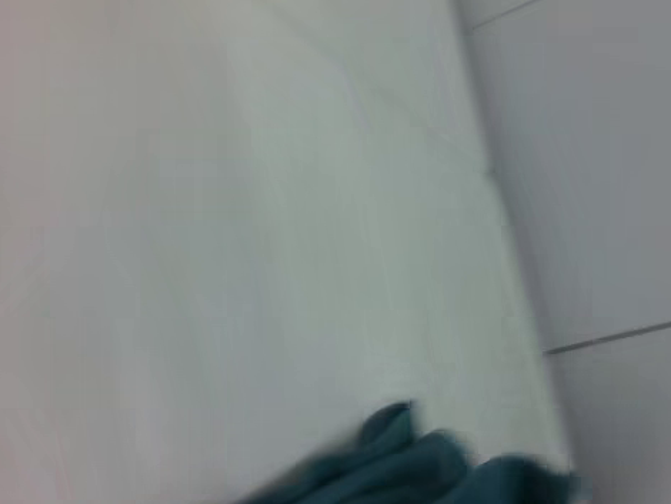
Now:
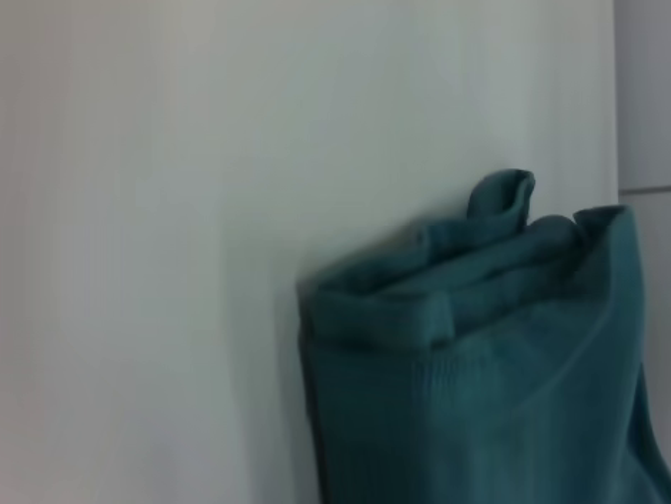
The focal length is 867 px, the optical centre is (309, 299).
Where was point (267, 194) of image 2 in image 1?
[181, 503]
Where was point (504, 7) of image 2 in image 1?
[370, 283]
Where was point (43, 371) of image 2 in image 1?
out of view
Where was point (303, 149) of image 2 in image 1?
[203, 465]
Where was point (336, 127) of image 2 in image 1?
[227, 440]
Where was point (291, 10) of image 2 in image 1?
[185, 388]
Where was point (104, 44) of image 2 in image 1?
[75, 468]
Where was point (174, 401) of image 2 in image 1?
out of view
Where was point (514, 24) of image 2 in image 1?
[383, 289]
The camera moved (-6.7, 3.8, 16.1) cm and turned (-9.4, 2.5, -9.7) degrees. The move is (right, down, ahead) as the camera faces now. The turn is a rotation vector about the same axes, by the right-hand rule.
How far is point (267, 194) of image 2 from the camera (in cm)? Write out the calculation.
Same point in image 1: (181, 503)
Lens distortion: small
Without the rotation = (181, 503) rotated by (9.4, -2.5, 9.7) degrees = (125, 332)
Parallax in x = 125 - 267 = -142 px
Pixels from centre = 125 - 309 = -184 px
Depth = (focal length * move right - pixels from centre * move ahead) / parallax = (867 * (-6.7) - (-184) * 16.1) / (-142) = (-5808.9 - (-2962.4)) / (-142) = -2846.5 / (-142) = 20.0 cm
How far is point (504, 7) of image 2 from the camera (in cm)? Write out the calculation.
Same point in image 1: (370, 283)
Lens distortion: small
Without the rotation = (370, 283) rotated by (9.4, -2.5, 9.7) degrees = (347, 147)
Parallax in x = 347 - 504 = -157 px
Pixels from centre = 347 - 309 = 38 px
Depth = (focal length * move right - pixels from centre * move ahead) / parallax = (867 * (-6.7) - 38 * 16.1) / (-157) = (-5808.9 - 611.8) / (-157) = -6420.7 / (-157) = 40.9 cm
